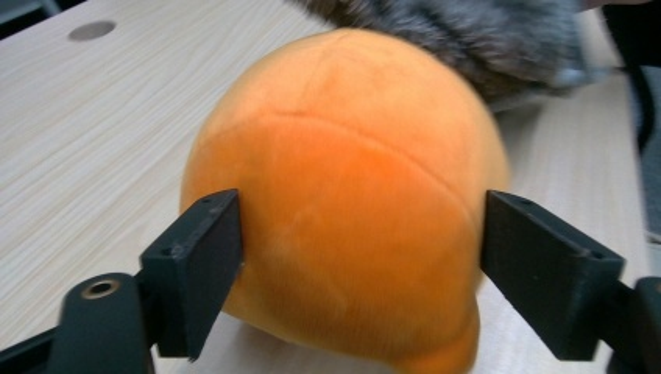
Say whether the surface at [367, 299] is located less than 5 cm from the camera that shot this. No
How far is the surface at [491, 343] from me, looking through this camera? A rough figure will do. About 15 cm.
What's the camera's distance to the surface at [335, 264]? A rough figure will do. Close to 9 cm.
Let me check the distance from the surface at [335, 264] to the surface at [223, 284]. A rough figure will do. Just about 3 cm.
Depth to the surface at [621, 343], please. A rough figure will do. Roughly 6 cm.
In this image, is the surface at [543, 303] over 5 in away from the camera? No
